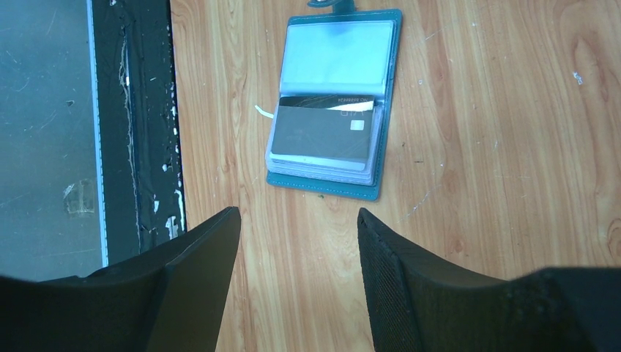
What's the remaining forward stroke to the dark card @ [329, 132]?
11.7 cm
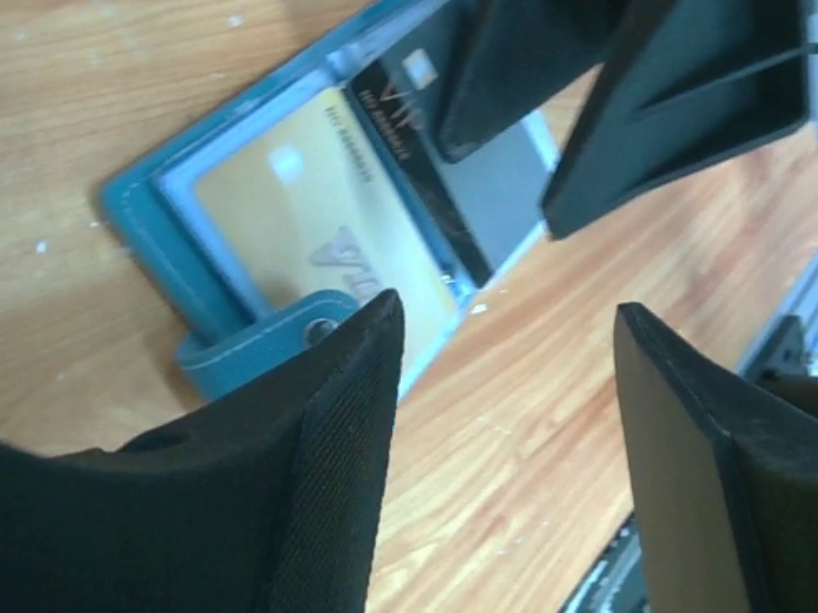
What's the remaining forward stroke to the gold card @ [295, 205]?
4.5 cm
